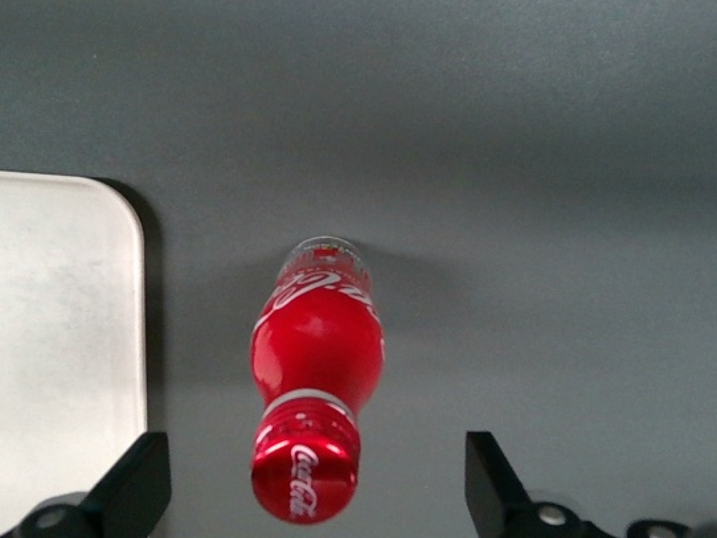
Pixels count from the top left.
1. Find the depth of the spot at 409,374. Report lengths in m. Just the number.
0.310
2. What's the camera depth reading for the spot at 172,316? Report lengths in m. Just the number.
0.292
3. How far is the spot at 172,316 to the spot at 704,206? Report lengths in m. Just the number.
0.312
